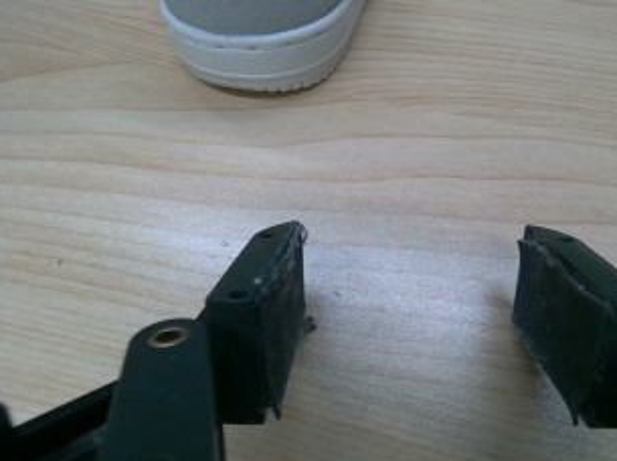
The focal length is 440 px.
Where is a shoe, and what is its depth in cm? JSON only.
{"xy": [255, 45], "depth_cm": 12.4}
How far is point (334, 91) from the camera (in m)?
0.145
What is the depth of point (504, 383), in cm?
10.0
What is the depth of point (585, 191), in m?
0.127
